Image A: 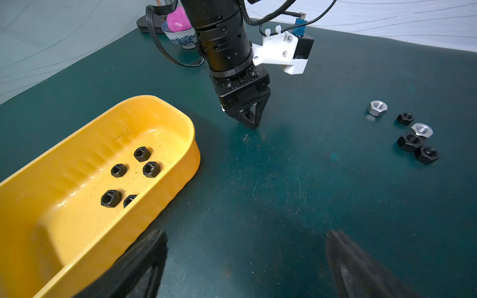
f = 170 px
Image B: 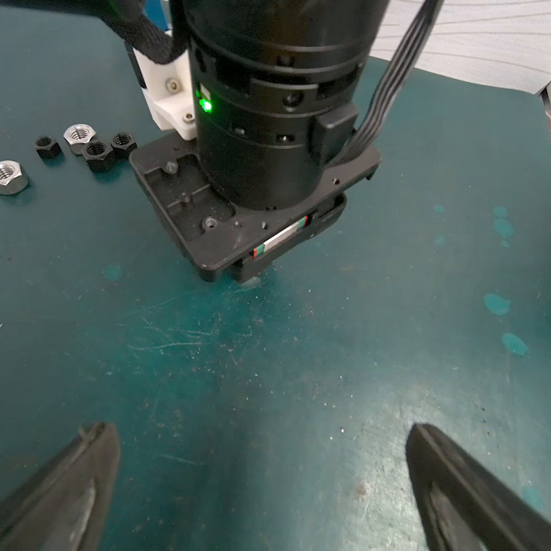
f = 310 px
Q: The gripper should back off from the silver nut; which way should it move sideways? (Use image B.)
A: right
